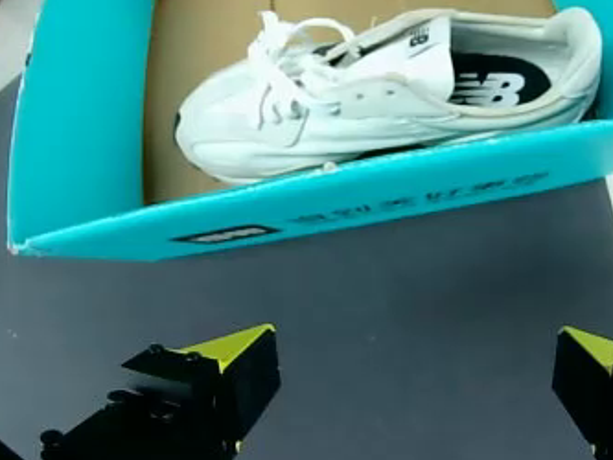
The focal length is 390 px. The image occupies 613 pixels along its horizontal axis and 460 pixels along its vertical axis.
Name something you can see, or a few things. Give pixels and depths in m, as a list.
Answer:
- white shoe (381, 94): 0.172 m

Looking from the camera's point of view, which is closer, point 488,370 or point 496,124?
point 496,124

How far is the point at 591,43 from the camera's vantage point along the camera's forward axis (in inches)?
5.41

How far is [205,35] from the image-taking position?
33.2 centimetres

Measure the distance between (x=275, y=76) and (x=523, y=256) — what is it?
0.21m

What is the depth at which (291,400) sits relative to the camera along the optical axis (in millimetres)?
293

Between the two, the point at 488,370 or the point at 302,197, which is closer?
the point at 302,197

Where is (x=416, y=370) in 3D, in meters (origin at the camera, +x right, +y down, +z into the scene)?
(0.077, 0.106, 0.269)

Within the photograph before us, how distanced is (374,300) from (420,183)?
139mm

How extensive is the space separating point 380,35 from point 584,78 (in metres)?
0.11

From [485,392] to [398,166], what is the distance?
0.21 meters

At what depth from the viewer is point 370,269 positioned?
28.3 cm

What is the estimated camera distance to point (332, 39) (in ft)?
0.99

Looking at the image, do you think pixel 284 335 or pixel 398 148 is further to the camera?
pixel 284 335

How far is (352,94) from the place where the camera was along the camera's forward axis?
0.598 ft

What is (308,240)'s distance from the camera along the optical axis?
298 mm

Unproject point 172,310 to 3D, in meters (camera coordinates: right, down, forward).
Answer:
(-0.122, 0.070, 0.327)

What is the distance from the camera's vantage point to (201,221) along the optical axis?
0.583 ft
